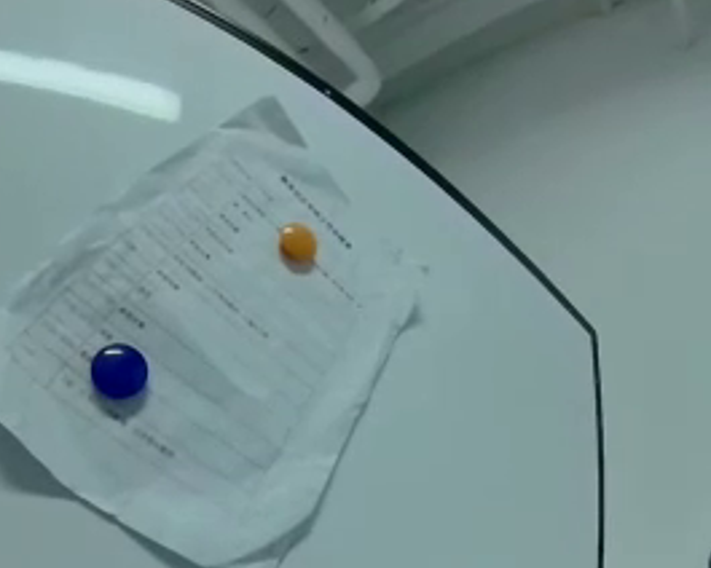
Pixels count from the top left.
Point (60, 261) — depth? 20.6 cm
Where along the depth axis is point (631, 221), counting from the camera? 98.5 cm
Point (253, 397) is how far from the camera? 23.8 cm
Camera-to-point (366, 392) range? 28.6 cm
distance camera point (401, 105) 222.9 cm
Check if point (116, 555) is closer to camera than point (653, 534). Yes
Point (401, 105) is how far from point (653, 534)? 221.5 cm
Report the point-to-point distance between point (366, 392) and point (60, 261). 21.0 cm
